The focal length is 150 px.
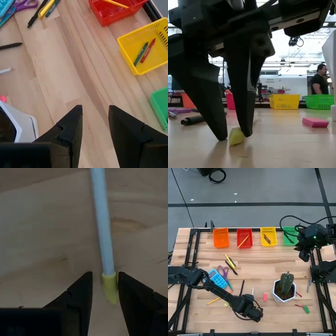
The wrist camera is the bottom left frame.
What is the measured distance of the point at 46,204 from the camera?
9.4 centimetres

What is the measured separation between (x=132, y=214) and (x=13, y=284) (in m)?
0.096

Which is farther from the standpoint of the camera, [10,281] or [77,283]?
[10,281]

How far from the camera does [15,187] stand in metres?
0.089

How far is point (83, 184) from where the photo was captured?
92mm

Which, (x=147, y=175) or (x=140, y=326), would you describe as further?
(x=147, y=175)

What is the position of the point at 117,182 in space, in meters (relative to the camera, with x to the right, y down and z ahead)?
(0.022, -0.044, 0.095)

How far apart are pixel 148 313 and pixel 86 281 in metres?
0.038

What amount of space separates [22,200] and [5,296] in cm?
6.8

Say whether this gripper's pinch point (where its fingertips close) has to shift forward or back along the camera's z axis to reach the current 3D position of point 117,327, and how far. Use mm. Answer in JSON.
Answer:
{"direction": "forward", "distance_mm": 26}

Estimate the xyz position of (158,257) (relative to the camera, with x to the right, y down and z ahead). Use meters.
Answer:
(0.060, 0.005, 0.118)

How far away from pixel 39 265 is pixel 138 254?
0.074 m

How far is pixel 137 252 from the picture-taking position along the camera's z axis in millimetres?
114

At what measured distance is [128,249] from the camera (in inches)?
4.40

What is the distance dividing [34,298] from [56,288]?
0.018 meters

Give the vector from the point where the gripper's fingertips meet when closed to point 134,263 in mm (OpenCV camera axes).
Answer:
(23, -11, 8)

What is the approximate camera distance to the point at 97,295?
119 mm

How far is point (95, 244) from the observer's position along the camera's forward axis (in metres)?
0.107

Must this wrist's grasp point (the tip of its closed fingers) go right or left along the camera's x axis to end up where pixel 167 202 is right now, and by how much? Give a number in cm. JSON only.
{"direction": "right", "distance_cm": 4.3}

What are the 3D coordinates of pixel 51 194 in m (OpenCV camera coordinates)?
(-0.019, -0.035, 0.093)

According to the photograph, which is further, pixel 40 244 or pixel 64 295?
pixel 40 244

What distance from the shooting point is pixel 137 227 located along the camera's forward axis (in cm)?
10.7

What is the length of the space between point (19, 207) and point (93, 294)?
0.080 meters

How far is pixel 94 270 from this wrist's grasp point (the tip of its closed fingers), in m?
0.012

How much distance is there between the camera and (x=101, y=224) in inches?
3.88
